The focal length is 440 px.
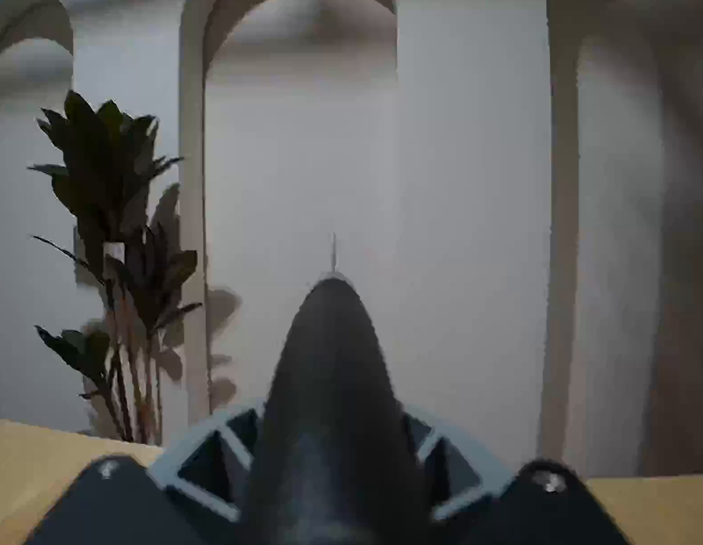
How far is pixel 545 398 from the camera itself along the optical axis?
164.7cm

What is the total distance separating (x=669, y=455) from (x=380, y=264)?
1387 millimetres

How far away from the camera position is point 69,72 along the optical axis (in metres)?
1.780

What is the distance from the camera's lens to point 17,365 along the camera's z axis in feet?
6.468

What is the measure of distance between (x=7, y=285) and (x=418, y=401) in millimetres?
2008

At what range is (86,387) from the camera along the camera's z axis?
5.591 feet

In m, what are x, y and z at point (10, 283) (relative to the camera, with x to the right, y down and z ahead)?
(-1.677, 0.057, 1.927)

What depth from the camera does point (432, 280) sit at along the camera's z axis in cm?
148.5

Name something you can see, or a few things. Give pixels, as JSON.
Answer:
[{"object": "handle", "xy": [329, 382]}]

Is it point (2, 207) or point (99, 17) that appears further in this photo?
point (2, 207)

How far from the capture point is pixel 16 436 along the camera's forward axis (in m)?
0.620

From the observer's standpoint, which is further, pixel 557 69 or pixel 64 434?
pixel 557 69

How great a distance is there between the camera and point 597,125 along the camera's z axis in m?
1.538

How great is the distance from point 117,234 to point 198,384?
2.245 feet

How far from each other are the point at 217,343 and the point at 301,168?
0.814m

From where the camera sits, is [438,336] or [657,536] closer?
[657,536]

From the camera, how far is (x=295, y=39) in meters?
1.648

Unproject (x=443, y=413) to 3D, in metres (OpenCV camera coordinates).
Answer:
(0.324, 0.493, 1.524)
